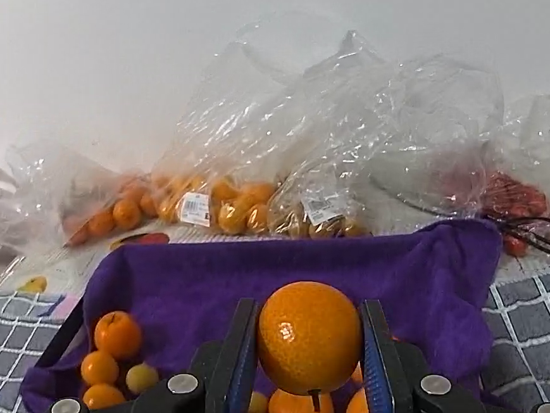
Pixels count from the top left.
With the camera turning rightward, would whatever is at the centre of the current view leave the shot later or earlier than the purple towel at (430, 279)? Earlier.
To centre the purple towel at (430, 279) in a zoomed-in view, which direction should the image itself be dragged, left or right? Left.
